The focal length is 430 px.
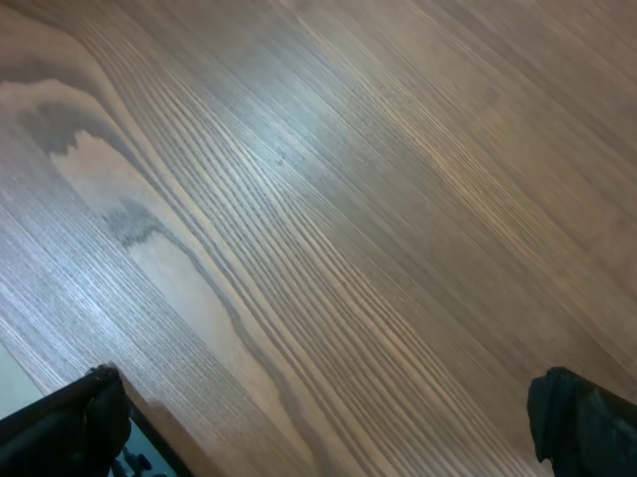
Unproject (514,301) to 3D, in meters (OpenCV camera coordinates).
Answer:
(0.182, 0.058, 0.391)

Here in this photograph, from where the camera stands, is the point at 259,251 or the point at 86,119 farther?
the point at 86,119

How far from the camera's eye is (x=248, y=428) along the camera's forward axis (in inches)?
15.25

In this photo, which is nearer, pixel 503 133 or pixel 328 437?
pixel 328 437

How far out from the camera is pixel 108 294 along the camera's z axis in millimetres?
411

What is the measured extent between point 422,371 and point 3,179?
444 millimetres

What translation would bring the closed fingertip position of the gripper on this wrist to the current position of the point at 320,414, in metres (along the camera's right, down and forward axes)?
(-0.001, 0.124, 0.291)

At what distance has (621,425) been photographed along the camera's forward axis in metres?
0.07

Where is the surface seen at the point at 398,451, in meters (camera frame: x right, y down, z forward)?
(0.072, 0.189, 0.378)

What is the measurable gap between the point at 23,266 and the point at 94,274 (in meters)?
0.07

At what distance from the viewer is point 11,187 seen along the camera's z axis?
0.43 m

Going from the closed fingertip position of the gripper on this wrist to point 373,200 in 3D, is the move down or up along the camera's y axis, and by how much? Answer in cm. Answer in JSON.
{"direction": "up", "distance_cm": 7.0}

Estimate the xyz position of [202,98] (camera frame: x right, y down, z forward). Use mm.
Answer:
(-115, -139, 433)

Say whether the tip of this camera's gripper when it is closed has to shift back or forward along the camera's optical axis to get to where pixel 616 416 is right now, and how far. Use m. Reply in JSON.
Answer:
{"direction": "back", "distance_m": 0.026}

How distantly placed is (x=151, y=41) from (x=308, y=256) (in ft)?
0.90

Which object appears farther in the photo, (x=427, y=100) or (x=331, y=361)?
(x=427, y=100)

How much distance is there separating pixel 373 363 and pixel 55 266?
1.030 feet

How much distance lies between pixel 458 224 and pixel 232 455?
0.29 metres

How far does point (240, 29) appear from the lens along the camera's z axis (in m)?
0.44

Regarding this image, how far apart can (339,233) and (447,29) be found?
0.24m

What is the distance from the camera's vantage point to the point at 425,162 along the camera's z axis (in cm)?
41.3

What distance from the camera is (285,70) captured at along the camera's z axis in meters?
0.43

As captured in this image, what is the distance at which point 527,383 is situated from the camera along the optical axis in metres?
0.38

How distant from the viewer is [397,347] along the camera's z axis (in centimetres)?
39.1

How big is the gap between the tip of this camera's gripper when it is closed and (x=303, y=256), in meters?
0.31
